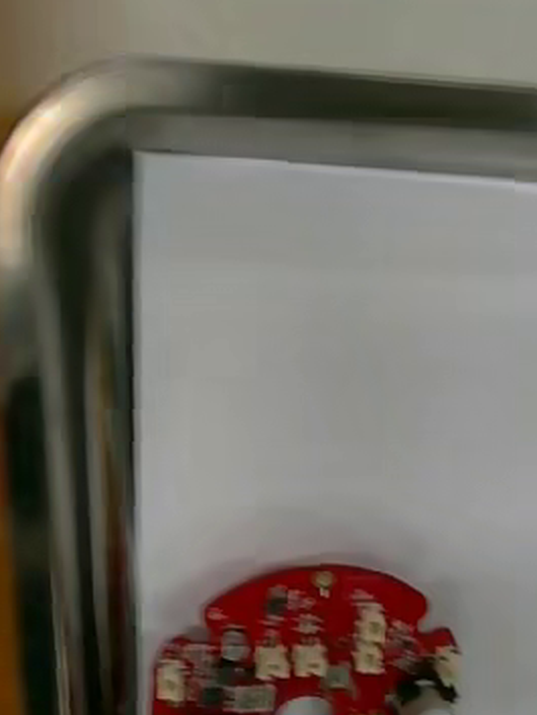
Query: Determine whether the point at <57, 300> is positioned at a distance of less than 0.12 m from the camera. Return a boolean.
Result: False
Query: For this image, determine the depth of the point at <252, 187>. Tell me briefly.
Result: It's roughly 0.214 m from the lens.
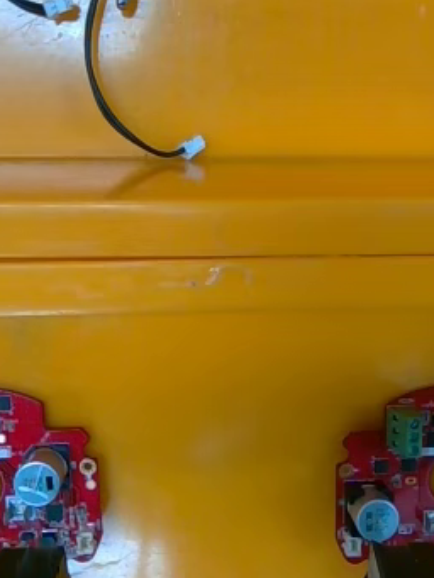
Query: Determine whether the point at <317, 465> is positioned at a distance of less than 0.2 m from the camera. Return a boolean.
Result: False
Query: For this image, determine the depth of the point at <367, 227>. Tell me briefly.
Result: It's roughly 0.173 m from the lens.
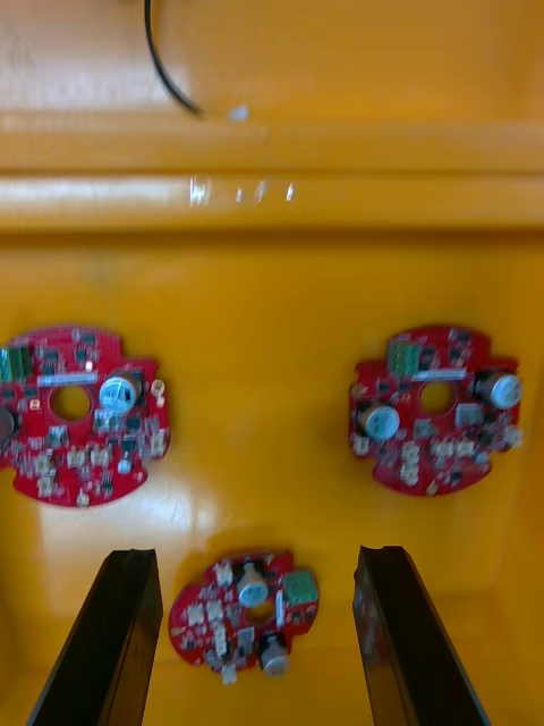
Query: Determine whether the point at <477, 254> is positioned at a distance of less than 0.4 m from the camera. Return a boolean.
Result: True
Query: For this image, determine the depth of the point at <262, 398>. Tell me briefly.
Result: It's roughly 0.226 m from the lens.
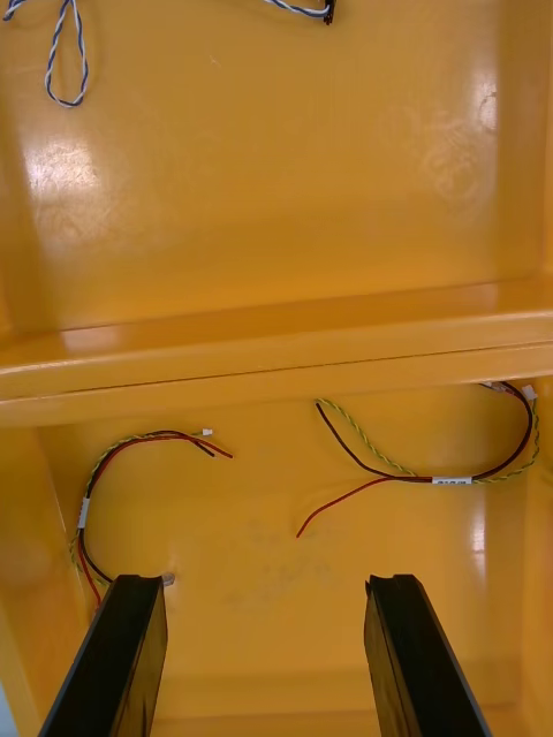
Query: Determine whether the point at <514, 84> is positioned at a distance of less than 0.12 m from the camera. Return a boolean.
Result: False
Query: For this image, determine the depth of the point at <119, 229>. Tell me briefly.
Result: It's roughly 0.247 m from the lens.
